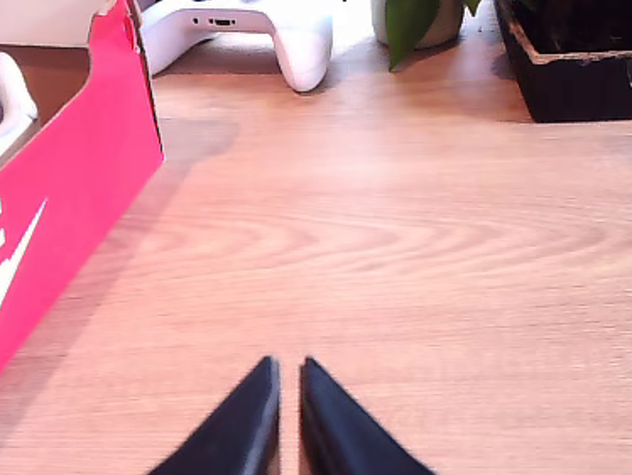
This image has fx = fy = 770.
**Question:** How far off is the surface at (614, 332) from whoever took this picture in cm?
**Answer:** ~30.9 centimetres.

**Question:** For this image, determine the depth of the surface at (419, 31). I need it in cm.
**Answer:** ~51.3 centimetres.

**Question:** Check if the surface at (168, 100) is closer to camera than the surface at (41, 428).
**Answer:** No.

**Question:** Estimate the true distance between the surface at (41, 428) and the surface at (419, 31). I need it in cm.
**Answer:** ~35.1 centimetres.

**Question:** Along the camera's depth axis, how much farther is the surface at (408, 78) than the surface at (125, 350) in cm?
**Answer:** ~18.0 centimetres.

